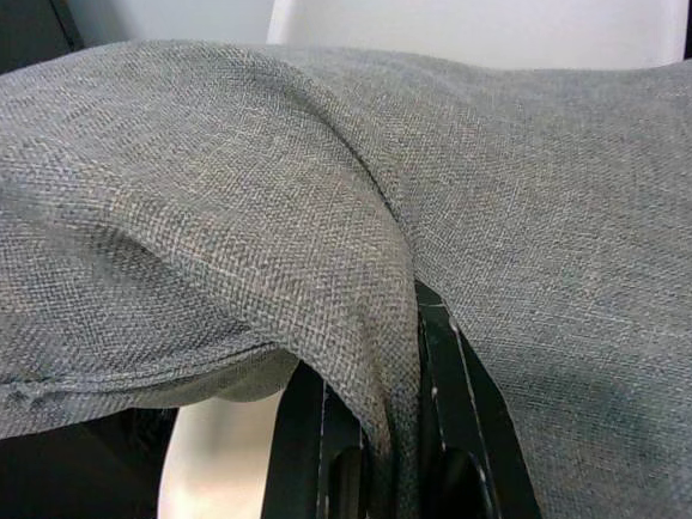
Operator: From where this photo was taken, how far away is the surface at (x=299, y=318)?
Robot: Approximately 69 millimetres.
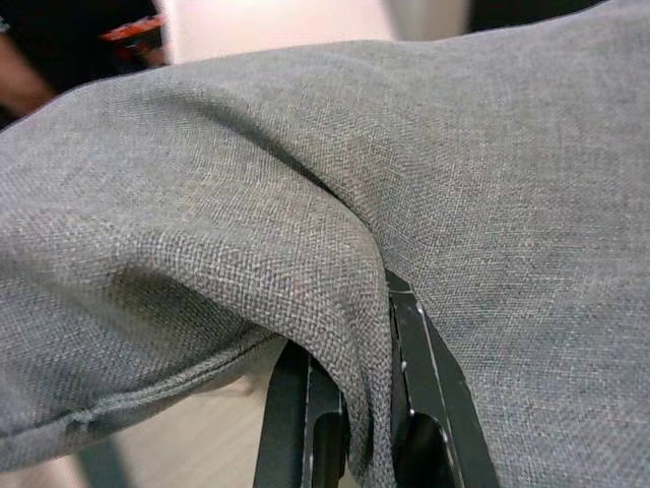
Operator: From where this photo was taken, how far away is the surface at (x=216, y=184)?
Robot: Approximately 92 millimetres.
